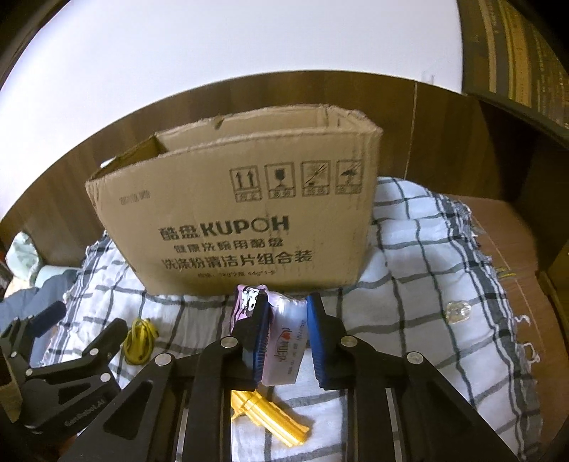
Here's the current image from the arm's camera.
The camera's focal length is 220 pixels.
[request] Is it the pink tissue pack at [285, 341] or the checked cloth at [427, 270] that's closer to the camera?
[reply] the pink tissue pack
[request] How far away does the cardboard box at [249, 217] sit from the point where this was shot?
[reply] 0.148 m
[request] Let me know the depth of the spot at pixel [420, 211].
[reply] 0.277 m
[request] Is it the case that the spot at pixel [242, 195] lies farther from the camera than the spot at pixel [433, 388]? (Y/N)
[reply] Y
[request] How far does the spot at pixel [445, 143] lie from the point of view of this shot?
[reply] 0.284 m
